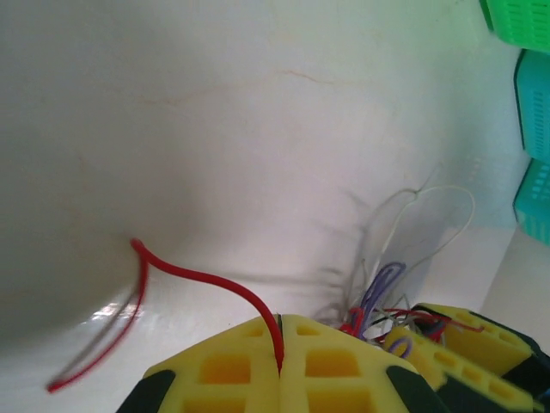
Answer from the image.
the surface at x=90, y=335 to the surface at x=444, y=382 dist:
137mm
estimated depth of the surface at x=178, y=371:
63mm
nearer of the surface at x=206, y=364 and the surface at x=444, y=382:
the surface at x=206, y=364
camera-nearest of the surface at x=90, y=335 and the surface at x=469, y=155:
the surface at x=90, y=335
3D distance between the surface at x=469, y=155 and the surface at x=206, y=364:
270mm
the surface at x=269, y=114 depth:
107mm
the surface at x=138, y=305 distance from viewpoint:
95mm
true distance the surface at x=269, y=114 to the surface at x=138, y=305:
68mm
